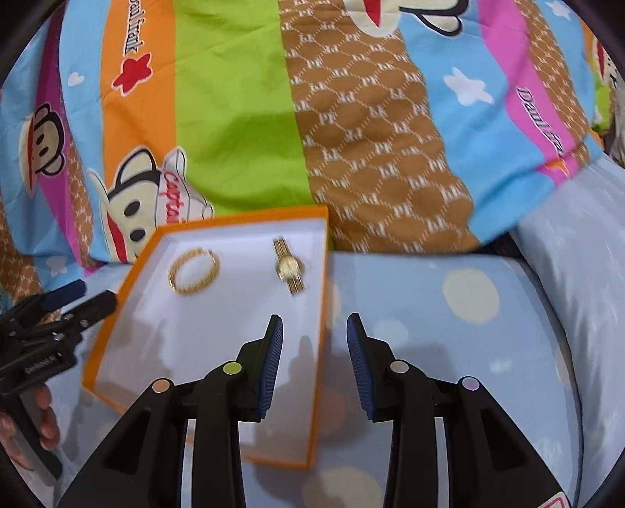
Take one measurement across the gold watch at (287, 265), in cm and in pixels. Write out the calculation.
Actual span ≈ 2.2 cm
Edges: (277, 273), (298, 258)
Apparent span = √((298 - 277)² + (273 - 258)²) = 26 px
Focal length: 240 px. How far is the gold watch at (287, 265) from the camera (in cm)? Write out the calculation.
Distance = focal length · actual span / apparent span = 240 · 2.2 / 26 = 20.3 cm
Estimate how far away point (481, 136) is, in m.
0.18
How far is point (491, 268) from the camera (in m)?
0.17
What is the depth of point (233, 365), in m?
0.08
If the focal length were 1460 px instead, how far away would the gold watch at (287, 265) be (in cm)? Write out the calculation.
Distance = focal length · actual span / apparent span = 1460 · 2.2 / 26 = 123.5 cm
